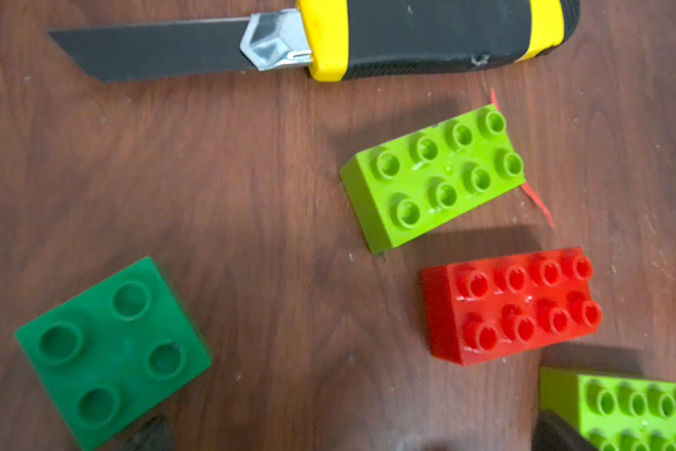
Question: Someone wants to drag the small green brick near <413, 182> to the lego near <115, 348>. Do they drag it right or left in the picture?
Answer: left

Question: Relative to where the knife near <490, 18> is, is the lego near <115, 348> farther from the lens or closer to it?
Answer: closer

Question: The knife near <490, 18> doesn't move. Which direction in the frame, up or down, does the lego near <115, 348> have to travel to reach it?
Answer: up

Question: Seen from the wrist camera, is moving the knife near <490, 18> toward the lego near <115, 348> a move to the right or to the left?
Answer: left

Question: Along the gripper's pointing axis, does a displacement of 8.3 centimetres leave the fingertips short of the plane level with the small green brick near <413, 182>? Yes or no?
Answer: no

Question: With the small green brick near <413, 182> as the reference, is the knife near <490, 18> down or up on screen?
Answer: up

